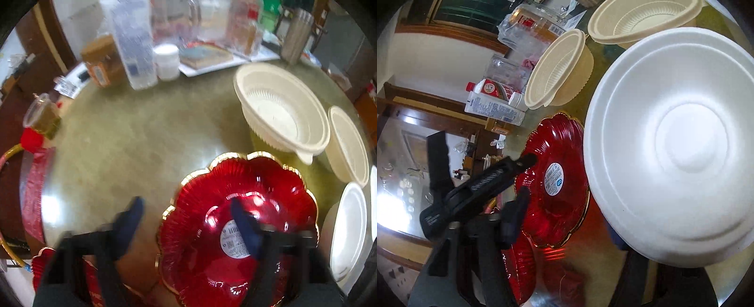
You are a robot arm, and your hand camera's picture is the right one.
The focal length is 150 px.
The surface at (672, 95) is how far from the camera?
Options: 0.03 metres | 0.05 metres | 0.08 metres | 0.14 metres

0.08 metres

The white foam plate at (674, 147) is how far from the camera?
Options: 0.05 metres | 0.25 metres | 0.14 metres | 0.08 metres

0.08 metres

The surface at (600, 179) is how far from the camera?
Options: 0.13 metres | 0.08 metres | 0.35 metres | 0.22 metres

0.08 metres

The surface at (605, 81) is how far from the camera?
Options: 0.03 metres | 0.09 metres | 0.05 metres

0.09 metres

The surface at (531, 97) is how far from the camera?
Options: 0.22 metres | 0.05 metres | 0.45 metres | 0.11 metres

0.22 metres

